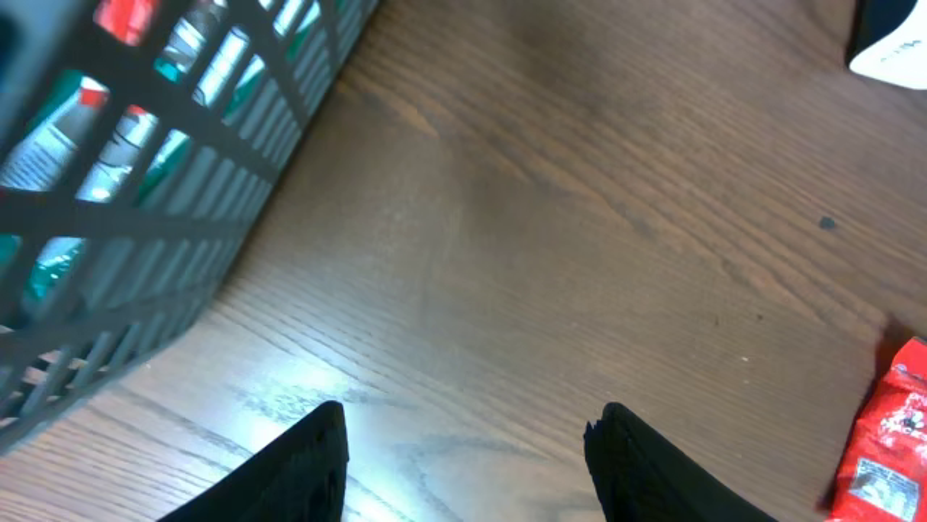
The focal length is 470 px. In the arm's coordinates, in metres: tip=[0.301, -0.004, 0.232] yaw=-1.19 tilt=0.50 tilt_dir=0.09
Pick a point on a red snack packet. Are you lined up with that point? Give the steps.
Red snack packet: pixel (884, 464)
Going straight down, the gripper lands at: (410, 316)
Offset right in the picture ≈ 0.370 m
Offset up in the picture ≈ -0.116 m
Picture right, in the arm's axes = (cos(yaw), sin(yaw)) = (cos(-1.19), sin(-1.19)) = (0.372, -0.928)
Picture up, in the arm's axes = (-sin(yaw), cos(yaw)) = (0.928, 0.372)
Move = offset right · picture right + offset up · picture up = 0.370 · (0.372, -0.928) + (-0.116) · (0.928, 0.372) = (0.030, -0.387) m
Target = tip + move = (0.301, -0.004) + (0.030, -0.387) = (0.331, -0.391) m
Distance to move = √(0.030² + (-0.387)²) = 0.388 m
Lined up (within 0.02 m)? 0.388 ≥ 0.02, so no
